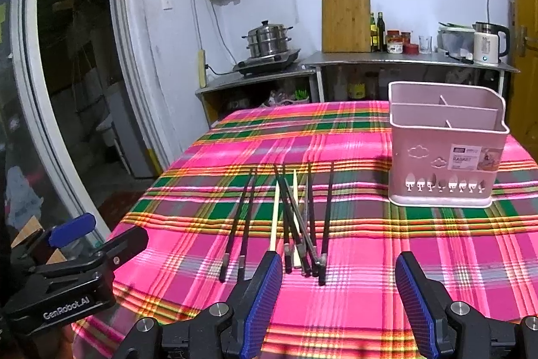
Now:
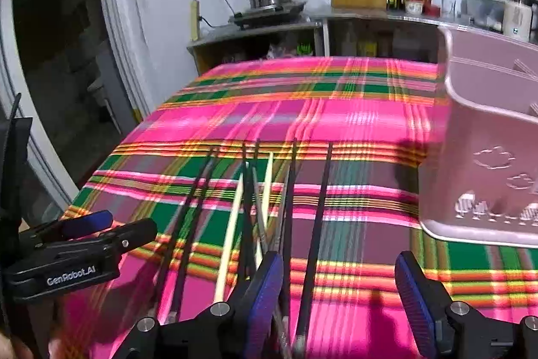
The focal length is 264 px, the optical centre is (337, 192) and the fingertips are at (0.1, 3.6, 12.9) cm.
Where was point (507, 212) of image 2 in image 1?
[438, 184]
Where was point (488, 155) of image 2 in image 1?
[415, 150]
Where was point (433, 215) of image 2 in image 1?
[395, 191]
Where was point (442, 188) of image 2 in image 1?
[396, 175]
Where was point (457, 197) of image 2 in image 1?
[404, 178]
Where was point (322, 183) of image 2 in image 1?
[329, 183]
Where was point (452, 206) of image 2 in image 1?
[403, 184]
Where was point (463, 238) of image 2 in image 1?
[415, 204]
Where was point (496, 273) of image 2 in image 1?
[437, 220]
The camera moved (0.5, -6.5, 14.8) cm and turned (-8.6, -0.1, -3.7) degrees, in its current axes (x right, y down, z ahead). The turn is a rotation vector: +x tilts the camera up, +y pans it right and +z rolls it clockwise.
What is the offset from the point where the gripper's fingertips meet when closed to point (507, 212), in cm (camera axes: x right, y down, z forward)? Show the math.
Match in image 1: (438, 184)
Lens distortion: too large to triangulate
Depth by eye ~ 16.6 cm
Right of the camera ~ 12.7 cm
Down from the camera ~ 1.5 cm
From the fingertips = (right, down, depth) - fingertips = (12.7, 1.5, 16.6) - (0.1, 3.6, 12.9) = (12.6, -2.1, 3.7) cm
Between the fingers? no
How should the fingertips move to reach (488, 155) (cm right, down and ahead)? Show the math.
Match in image 1: (415, 150)
Lens distortion: too large to triangulate
Depth by eye ~ 13.8 cm
Right of the camera ~ 9.1 cm
Down from the camera ~ -2.2 cm
From the fingertips = (right, down, depth) - fingertips = (9.1, -2.2, 13.8) - (0.1, 3.6, 12.9) = (9.0, -5.8, 0.9) cm
Between the fingers? no
